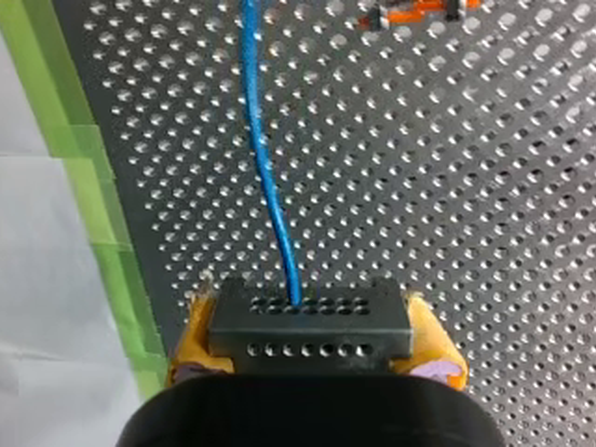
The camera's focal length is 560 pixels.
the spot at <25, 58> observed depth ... 41.7 centimetres
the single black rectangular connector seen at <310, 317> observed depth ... 11.6 centimetres
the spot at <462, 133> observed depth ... 36.9 centimetres
